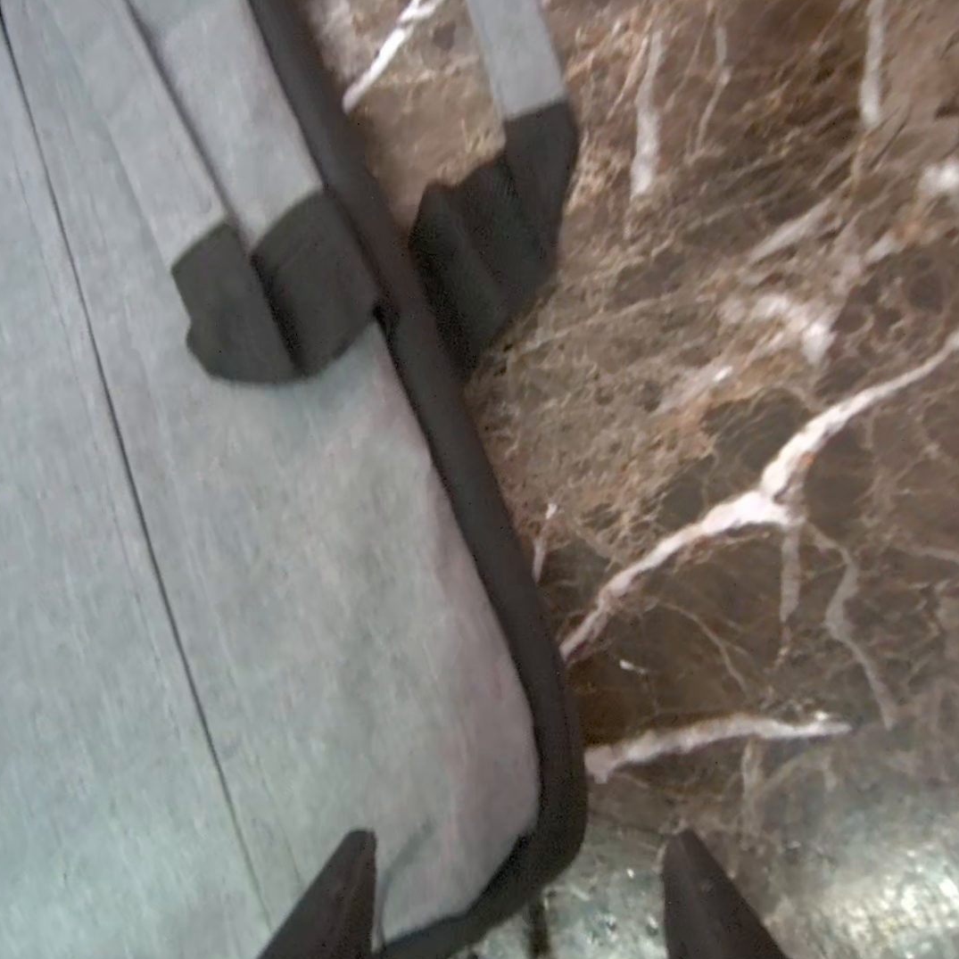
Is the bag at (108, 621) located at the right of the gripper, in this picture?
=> no
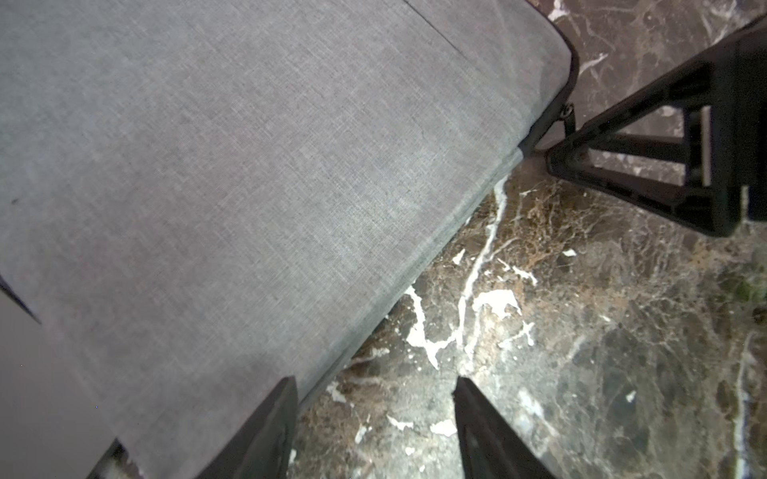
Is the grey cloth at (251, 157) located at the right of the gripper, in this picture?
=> no
